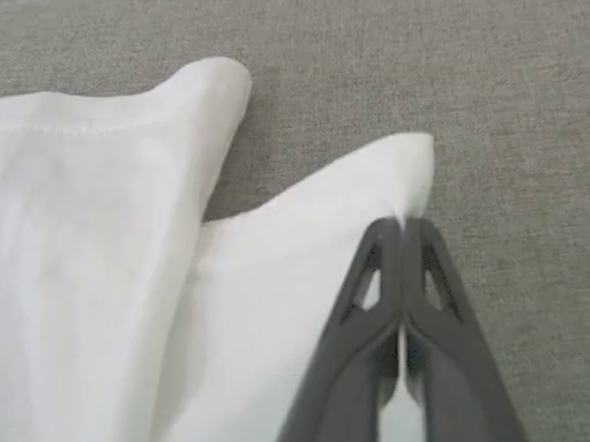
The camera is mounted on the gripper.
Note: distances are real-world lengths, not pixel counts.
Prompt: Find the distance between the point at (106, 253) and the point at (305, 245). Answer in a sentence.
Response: The point at (106, 253) and the point at (305, 245) sit about 54 millimetres from each other.

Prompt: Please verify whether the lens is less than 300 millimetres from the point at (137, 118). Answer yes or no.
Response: Yes.

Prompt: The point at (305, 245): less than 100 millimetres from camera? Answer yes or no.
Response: No.

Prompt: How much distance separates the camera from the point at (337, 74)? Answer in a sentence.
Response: The point at (337, 74) appears at a camera distance of 187 millimetres.

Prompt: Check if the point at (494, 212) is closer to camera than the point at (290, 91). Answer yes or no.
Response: Yes.

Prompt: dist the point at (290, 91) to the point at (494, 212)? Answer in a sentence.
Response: In the real scene, the point at (290, 91) and the point at (494, 212) are separated by 78 millimetres, point to point.

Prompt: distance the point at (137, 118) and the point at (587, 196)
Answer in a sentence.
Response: Between the point at (137, 118) and the point at (587, 196), the distance is 139 millimetres.

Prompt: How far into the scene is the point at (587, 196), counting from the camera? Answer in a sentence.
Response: Relative to the camera, the point at (587, 196) sits at a depth of 152 millimetres.

